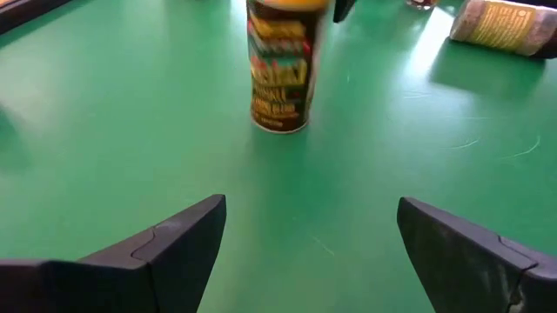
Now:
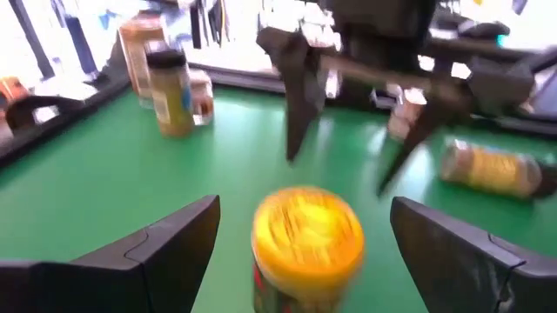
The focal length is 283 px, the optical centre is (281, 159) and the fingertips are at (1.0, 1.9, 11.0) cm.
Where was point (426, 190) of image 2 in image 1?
[437, 56]
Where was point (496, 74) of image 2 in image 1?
out of view
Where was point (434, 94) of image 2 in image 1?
out of view
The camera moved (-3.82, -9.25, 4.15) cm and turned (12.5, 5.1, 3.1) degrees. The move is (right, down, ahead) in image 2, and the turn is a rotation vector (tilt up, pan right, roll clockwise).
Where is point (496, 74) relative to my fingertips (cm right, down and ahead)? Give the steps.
Same point in image 1: out of view, so can't triangulate
Estimated depth: about 15.5 cm
Right of the camera: about 12.0 cm
Down from the camera: about -4.7 cm
From the fingertips = (right, down, depth) - fingertips = (12.0, -4.7, 15.5) - (1.0, 1.9, 11.0) = (11.0, -6.6, 4.5) cm
If I closed now, would that point be between the fingertips? no
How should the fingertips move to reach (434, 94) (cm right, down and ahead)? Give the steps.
Same point in image 1: out of view, so can't triangulate
Estimated depth: about 17.4 cm
Right of the camera = (x - centre x) * depth / focal length = (434 - 281) * 17.4 / 283 = 9.4 cm
Down from the camera = (y - centre y) * depth / focal length = (94 - 159) * 17.4 / 283 = -4.0 cm
From the fingertips = (right, down, depth) - fingertips = (9.4, -4.0, 17.4) - (1.0, 1.9, 11.0) = (8.4, -5.9, 6.4) cm
If I closed now, would that point be between the fingertips? no
